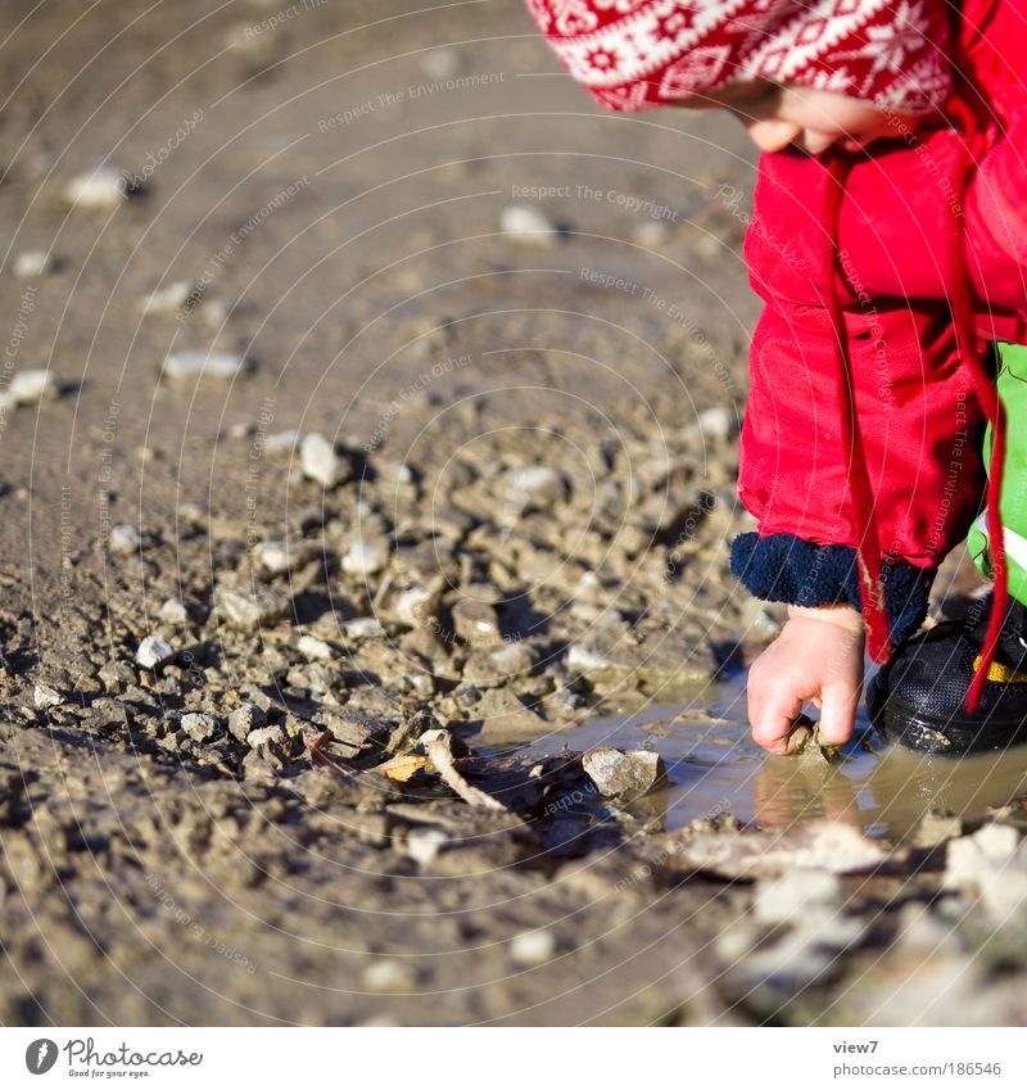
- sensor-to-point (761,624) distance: 1.31 m
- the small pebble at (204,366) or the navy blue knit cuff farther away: The small pebble
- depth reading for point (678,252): 1.78 m
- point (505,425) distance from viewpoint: 1.51 m
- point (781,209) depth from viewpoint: 1.05 m
